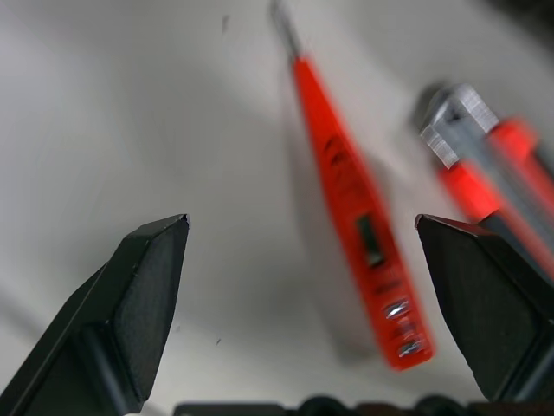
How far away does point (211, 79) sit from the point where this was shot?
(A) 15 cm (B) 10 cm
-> B
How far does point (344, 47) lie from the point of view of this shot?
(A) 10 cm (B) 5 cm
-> A
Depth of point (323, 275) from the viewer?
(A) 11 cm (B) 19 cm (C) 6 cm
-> A
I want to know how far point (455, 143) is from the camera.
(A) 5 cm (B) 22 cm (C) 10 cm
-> C
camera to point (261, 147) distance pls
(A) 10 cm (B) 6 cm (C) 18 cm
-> A
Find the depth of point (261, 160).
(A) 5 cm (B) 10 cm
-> B
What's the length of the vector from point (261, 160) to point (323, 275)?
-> 4 cm
